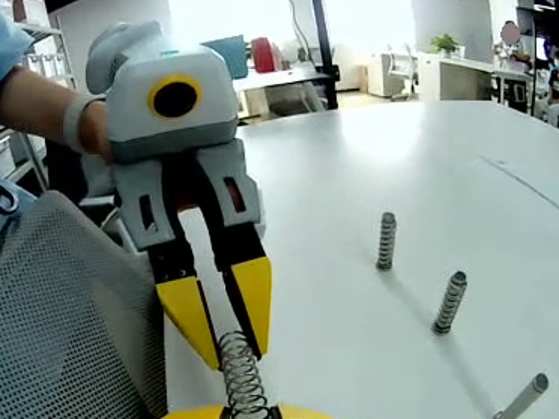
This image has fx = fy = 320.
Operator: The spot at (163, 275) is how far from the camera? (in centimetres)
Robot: 14.5 cm
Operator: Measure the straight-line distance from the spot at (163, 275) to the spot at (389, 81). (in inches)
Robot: 175.1 in
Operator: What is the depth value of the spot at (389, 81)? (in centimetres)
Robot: 390.8 cm
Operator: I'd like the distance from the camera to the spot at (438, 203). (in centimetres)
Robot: 38.8 cm
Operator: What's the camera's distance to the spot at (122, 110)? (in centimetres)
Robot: 14.6 cm
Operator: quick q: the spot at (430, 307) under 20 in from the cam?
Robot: yes
